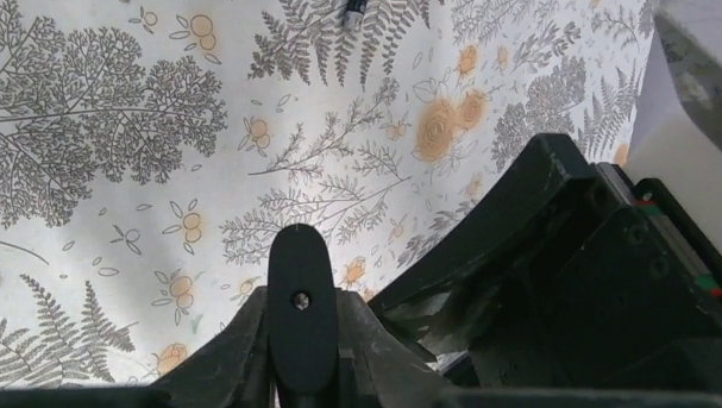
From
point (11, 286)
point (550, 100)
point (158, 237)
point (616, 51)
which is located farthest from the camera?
point (616, 51)

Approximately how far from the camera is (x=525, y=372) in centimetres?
17.2

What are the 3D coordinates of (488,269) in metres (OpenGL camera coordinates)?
(0.039, -0.021, -0.162)

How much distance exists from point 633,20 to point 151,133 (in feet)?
1.712

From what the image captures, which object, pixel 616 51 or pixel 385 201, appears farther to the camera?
pixel 616 51

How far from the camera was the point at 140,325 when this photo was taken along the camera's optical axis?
0.257 meters

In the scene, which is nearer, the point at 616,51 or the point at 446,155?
the point at 446,155

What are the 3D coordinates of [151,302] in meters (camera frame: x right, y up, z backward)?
(-0.110, -0.052, -0.258)

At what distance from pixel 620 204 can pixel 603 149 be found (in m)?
0.508

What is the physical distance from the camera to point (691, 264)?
131mm

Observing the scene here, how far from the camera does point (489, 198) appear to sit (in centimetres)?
16.4

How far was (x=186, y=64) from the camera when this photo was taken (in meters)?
0.239

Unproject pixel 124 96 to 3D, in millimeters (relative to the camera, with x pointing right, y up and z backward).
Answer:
(-106, 48, -222)

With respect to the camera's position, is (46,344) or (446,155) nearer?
(46,344)

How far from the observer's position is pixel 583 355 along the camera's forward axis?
14.9 centimetres

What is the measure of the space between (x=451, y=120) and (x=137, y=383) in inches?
10.95

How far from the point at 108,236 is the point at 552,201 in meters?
0.194

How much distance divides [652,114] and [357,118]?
47.4cm

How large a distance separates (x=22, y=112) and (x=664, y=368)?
23.0 cm

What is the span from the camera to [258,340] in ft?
0.320

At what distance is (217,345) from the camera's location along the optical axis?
9.4 cm

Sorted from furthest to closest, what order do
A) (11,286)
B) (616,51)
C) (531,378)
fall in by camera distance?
(616,51) > (11,286) > (531,378)

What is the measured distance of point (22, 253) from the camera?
0.682 feet
